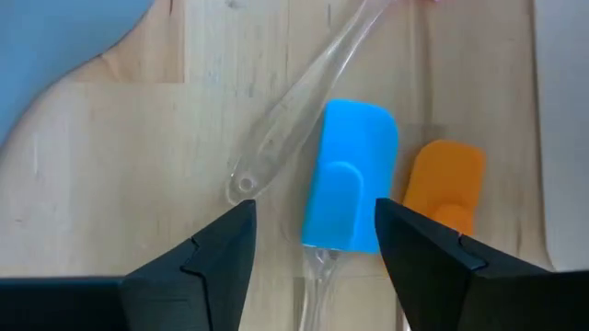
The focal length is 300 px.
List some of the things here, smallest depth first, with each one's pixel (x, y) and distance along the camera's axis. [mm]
- blue-gray plastic object: [41, 40]; 114 mm
- orange spatula: [444, 187]; 122 mm
- clear plastic handle utensil: [280, 132]; 123 mm
- clear plastic handle utensil: [320, 265]; 124 mm

